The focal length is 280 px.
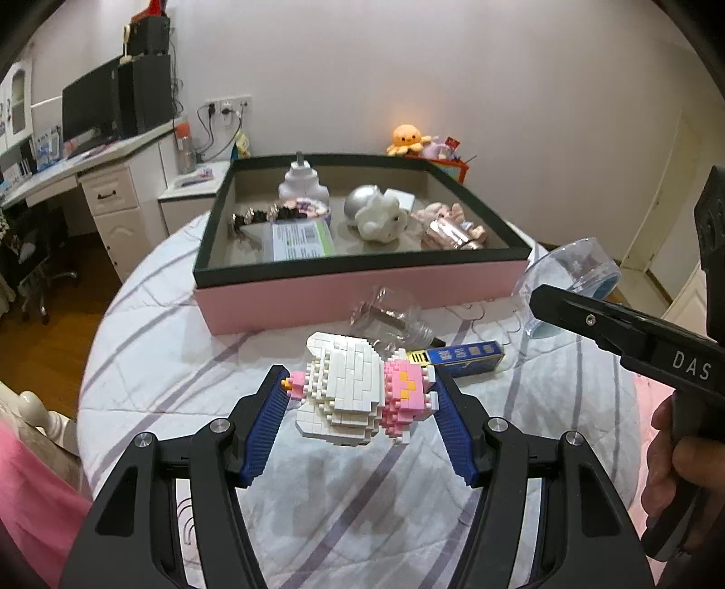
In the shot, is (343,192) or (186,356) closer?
(186,356)

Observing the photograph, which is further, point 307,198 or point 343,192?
point 343,192

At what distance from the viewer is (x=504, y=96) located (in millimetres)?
1054

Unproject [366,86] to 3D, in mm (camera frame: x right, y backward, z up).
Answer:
(50, -1045, 999)

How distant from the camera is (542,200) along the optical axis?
1525 millimetres

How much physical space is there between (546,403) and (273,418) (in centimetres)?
19.9

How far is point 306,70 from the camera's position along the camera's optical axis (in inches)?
37.77

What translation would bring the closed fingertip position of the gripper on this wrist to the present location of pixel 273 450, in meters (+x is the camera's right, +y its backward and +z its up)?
(-0.046, -0.005, -0.051)

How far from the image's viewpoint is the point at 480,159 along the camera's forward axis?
1335 mm

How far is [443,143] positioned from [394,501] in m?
1.43

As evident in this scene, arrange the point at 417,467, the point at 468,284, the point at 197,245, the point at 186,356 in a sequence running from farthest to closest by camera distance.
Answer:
the point at 197,245, the point at 468,284, the point at 186,356, the point at 417,467

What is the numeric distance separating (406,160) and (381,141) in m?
1.07

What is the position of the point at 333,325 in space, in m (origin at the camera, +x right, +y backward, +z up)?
(-0.017, -0.208, -0.020)

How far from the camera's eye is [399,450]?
0.473 ft

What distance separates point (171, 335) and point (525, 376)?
0.28 meters

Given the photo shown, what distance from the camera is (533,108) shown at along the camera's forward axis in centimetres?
108.1

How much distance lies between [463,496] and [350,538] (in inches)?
2.68

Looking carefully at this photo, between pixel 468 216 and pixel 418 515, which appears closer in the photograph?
pixel 418 515

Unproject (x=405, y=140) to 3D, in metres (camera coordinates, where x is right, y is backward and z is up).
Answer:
(0.223, -1.106, 0.713)

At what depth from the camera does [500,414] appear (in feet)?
0.54

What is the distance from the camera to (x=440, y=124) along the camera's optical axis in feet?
3.93

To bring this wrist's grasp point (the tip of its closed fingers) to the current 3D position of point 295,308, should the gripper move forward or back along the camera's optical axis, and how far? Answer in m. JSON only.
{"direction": "forward", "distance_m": 0.061}

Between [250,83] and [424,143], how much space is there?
88.3 centimetres

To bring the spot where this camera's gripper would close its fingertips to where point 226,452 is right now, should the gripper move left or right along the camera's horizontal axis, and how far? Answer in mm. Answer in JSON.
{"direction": "left", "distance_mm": 37}

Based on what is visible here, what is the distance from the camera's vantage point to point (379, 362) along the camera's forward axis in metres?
0.10

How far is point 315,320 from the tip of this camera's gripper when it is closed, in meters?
0.08

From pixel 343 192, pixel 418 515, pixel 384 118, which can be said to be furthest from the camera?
pixel 384 118
